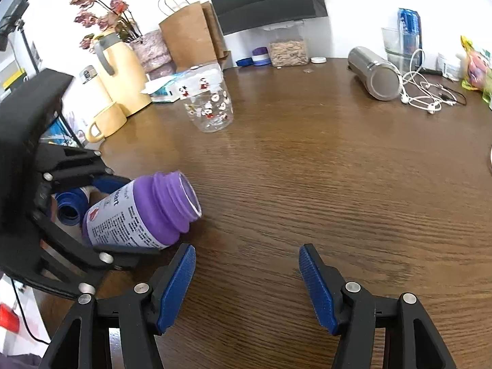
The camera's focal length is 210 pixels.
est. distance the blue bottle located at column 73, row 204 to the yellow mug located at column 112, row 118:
381 mm
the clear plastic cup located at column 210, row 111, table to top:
57 mm
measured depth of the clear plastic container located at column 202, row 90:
241 mm
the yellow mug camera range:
483 mm
